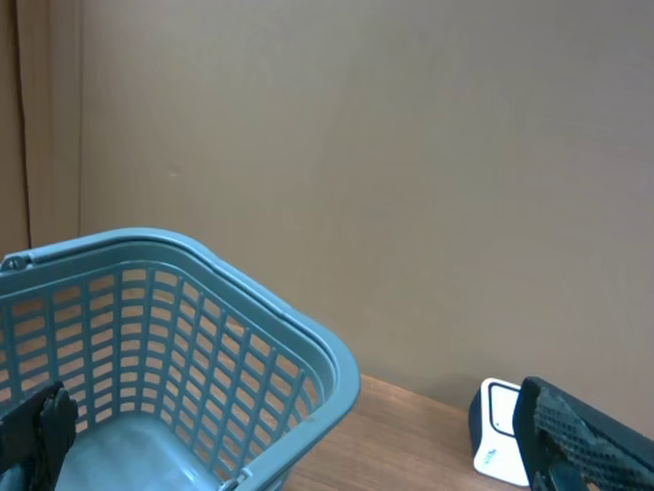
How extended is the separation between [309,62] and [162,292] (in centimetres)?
37.3

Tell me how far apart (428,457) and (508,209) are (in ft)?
1.236

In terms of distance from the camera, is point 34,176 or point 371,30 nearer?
point 371,30

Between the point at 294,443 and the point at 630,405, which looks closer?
the point at 294,443

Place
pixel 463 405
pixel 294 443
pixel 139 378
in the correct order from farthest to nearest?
pixel 463 405, pixel 139 378, pixel 294 443

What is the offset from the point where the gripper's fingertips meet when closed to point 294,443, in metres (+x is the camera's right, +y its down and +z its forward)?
(-0.012, 0.090, 0.180)

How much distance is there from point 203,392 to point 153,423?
113mm

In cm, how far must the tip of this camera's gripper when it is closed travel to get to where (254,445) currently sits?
41.3

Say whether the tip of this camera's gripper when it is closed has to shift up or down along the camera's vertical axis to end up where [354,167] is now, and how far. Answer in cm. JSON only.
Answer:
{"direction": "up", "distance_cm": 15.0}

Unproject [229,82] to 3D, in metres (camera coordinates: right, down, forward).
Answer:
(-0.146, -0.244, 0.652)

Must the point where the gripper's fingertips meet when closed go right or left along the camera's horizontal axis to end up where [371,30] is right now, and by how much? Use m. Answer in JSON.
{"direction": "right", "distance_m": 0.066}

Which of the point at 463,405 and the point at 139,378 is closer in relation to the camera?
the point at 139,378

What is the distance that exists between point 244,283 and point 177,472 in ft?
0.838

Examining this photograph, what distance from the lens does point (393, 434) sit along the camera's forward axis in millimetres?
676

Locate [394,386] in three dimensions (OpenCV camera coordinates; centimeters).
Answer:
(11.6, 24.5, 77.7)

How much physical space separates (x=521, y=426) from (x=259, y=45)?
634 mm

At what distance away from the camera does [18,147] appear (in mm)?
636

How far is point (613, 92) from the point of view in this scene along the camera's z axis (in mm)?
562

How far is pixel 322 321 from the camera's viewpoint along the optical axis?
780mm

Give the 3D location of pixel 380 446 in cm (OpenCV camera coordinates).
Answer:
(7.8, 29.3, 64.8)

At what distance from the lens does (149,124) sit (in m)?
0.705

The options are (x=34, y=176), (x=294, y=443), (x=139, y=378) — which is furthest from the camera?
(x=34, y=176)

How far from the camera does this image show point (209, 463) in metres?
0.499

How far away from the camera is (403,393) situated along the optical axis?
762mm

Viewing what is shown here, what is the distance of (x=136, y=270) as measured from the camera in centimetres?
47.0

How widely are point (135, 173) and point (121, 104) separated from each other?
116 millimetres

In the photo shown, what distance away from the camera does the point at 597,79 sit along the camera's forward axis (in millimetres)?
561
